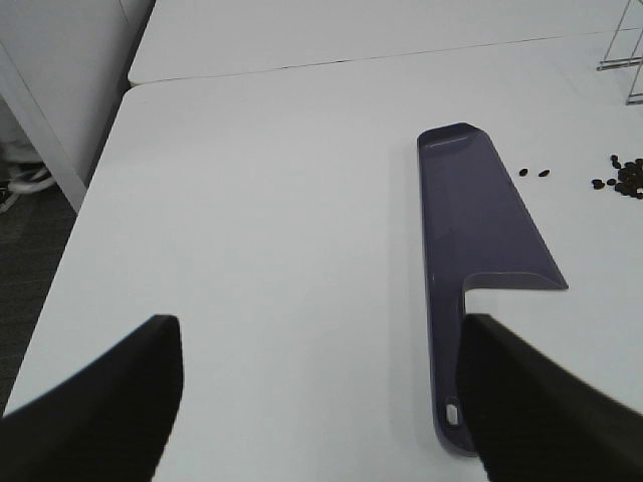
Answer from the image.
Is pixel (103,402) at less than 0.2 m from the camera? Yes.
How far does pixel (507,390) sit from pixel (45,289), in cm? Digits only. 132.1
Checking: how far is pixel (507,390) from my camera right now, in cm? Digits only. 9.3
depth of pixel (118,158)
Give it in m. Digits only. 0.582
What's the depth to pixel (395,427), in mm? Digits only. 360
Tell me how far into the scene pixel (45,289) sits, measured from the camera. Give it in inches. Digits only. 47.6
